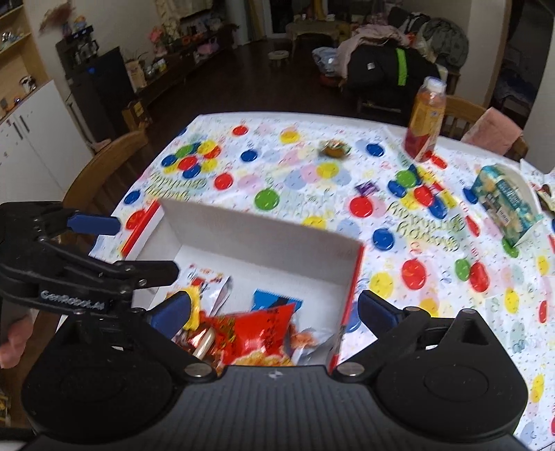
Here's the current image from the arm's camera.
What's the camera depth reading for the surface at (380, 49)? A rough figure will do.
Answer: 5 ft
Check: the surface at (103, 102) nearer than 9 ft to camera?
Answer: Yes
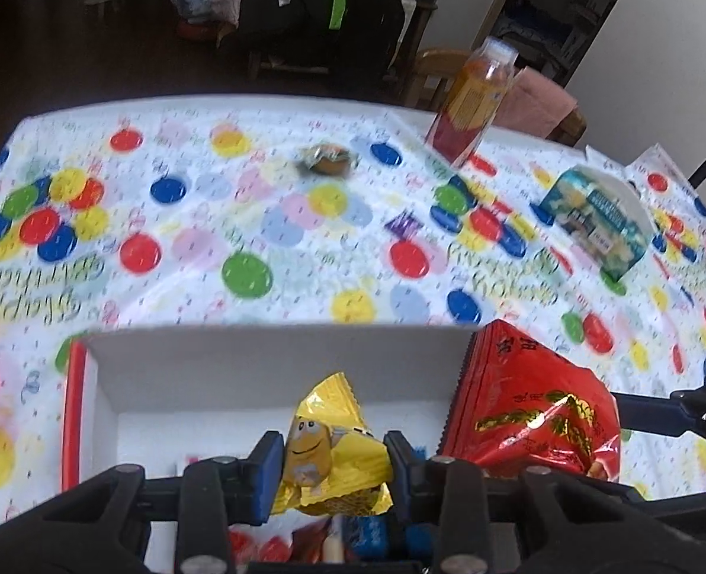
What's the camera depth reading for the surface at (573, 188)? A rough figure will do.
Answer: 2 ft
Check: the surface at (23, 205) nearer than 0.8 ft to camera?
Answer: No
